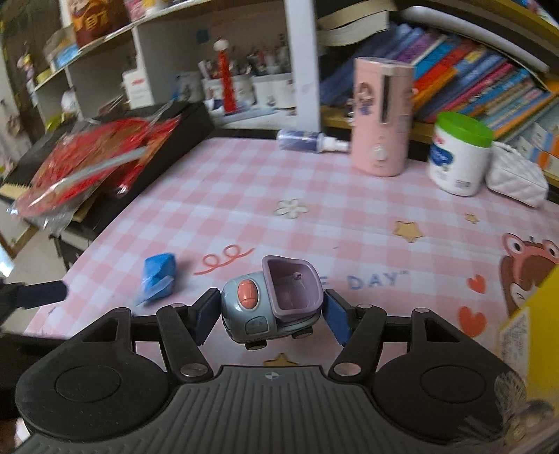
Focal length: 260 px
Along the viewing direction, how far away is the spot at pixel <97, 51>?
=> Maybe 0.560 m.
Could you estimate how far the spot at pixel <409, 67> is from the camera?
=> Around 0.243 m.
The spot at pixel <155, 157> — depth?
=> Maybe 0.389 m.
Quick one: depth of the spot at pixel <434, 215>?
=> It's 0.279 m away.
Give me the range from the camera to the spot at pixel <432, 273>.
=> 0.222 m or so.
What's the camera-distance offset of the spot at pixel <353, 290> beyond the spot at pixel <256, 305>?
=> It's 0.107 m deeper.
